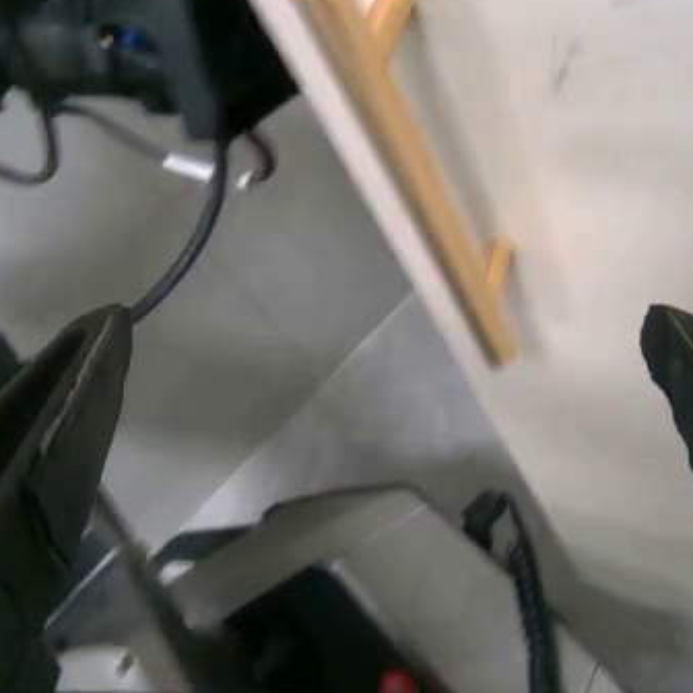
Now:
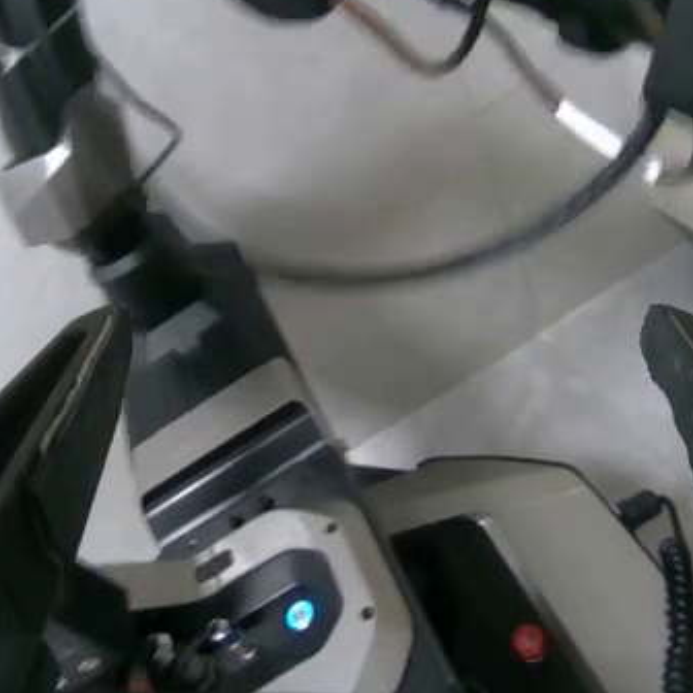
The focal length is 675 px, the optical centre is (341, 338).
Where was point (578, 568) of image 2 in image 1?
[433, 594]
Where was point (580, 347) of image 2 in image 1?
[402, 355]
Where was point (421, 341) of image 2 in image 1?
[242, 389]
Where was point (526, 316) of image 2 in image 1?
[344, 336]
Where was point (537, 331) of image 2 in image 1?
[360, 346]
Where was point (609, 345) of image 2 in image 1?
[428, 347]
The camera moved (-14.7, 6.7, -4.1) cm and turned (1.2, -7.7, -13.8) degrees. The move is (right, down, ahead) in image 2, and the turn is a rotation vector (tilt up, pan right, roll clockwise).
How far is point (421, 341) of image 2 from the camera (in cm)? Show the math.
Match in image 1: (242, 389)
Lens distortion: small
Corrected for the turn = (242, 389) rotated by (-1.2, 7.7, 13.8) degrees = (322, 388)
Disparity in x = 322 − 421 = -99 px
Pixels from centre = 322 − 341 = -19 px
Depth = (focal length × move right − pixels from centre × move ahead) ÷ disparity = (675 × (-14.7) − (-19) × (-4.1)) ÷ (-99) = (-9922.5 − 77.9) ÷ (-99) = -10000.4 ÷ (-99) = 101.0 cm
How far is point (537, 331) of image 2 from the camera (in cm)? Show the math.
Match in image 1: (360, 346)
Lens distortion: small
Corrected for the turn = (360, 346) rotated by (-1.2, 7.7, 13.8) degrees = (447, 376)
Disparity in x = 447 − 537 = -90 px
Pixels from centre = 447 − 341 = 106 px
Depth = (focal length × move right − pixels from centre × move ahead) ÷ disparity = (675 × (-14.7) − 106 × (-4.1)) ÷ (-90) = (-9922.5 − (-434.6)) ÷ (-90) = -9487.9 ÷ (-90) = 105.4 cm
